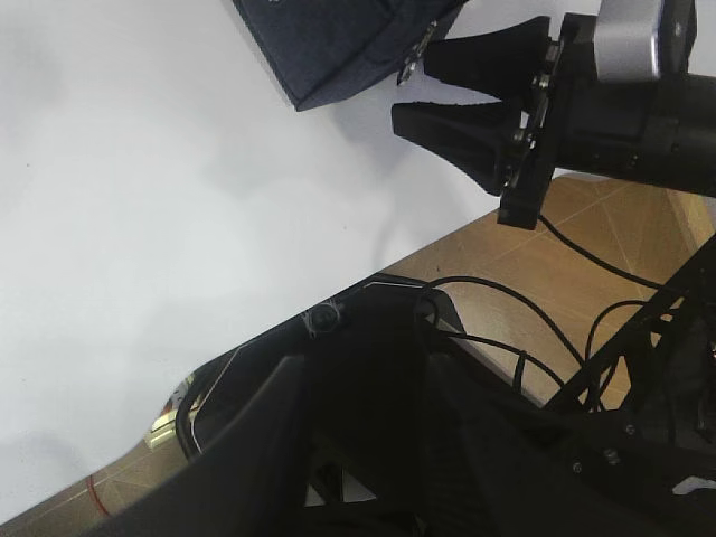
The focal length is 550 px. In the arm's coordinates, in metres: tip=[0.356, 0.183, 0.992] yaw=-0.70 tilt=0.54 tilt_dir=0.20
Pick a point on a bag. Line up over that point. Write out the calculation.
Bag: pixel (329, 49)
Where the gripper would land: (230, 321)
Error right in the picture ≈ 0.040 m
Error up in the picture ≈ 0.149 m
Picture right, in the arm's axes = (cos(yaw), sin(yaw)) = (cos(-0.70), sin(-0.70)) = (0.765, -0.644)
Picture up, in the arm's axes = (-sin(yaw), cos(yaw)) = (0.644, 0.765)
Move = error right × picture right + error up × picture up = 0.040 × (0.765, -0.644) + 0.149 × (0.644, 0.765) = (0.127, 0.088) m
Goal = tip + move = (0.356, 0.183) + (0.127, 0.088) = (0.483, 0.271) m
Length of the move = √(0.127² + 0.088²) = 0.155 m
Lined up already (within 0.02 m)? 0.155 ≥ 0.02, so no
